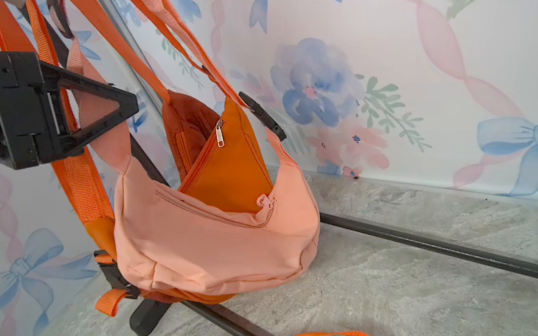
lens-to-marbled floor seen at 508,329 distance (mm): 296
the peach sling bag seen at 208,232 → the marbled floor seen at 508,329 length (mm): 329
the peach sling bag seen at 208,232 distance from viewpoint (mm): 401
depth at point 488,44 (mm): 341
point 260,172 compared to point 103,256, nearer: point 103,256
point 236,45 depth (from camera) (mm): 550
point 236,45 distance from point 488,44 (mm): 356
